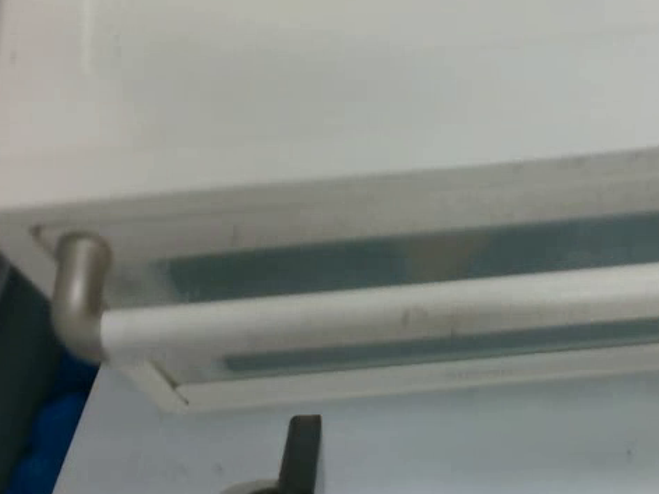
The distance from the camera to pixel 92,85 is 36.2 cm.
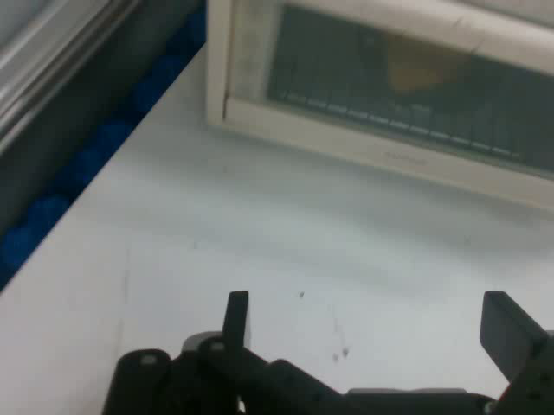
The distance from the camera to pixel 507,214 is 57.6 cm.
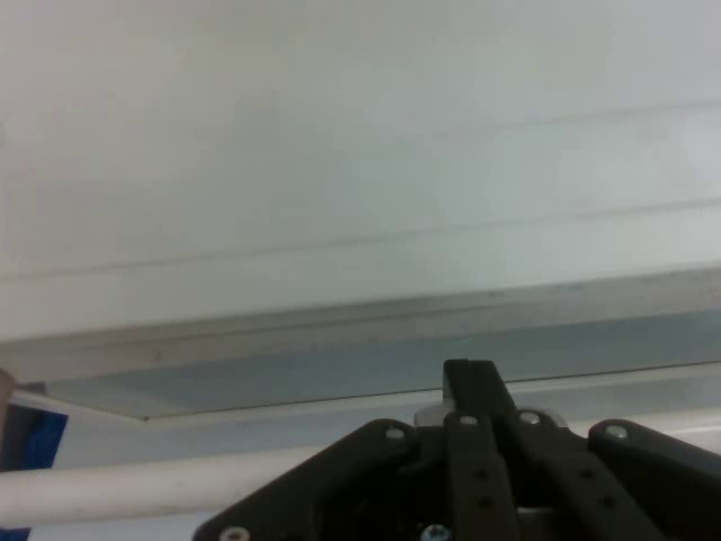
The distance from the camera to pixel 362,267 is 21.4 cm.
